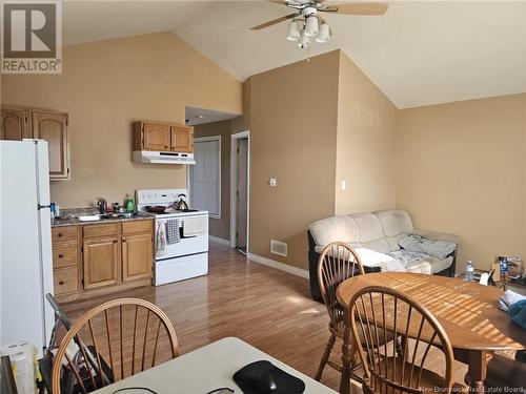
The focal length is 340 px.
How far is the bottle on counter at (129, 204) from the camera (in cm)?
456.8
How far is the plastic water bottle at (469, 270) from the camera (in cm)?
301.6
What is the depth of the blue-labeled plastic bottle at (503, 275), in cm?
328.5
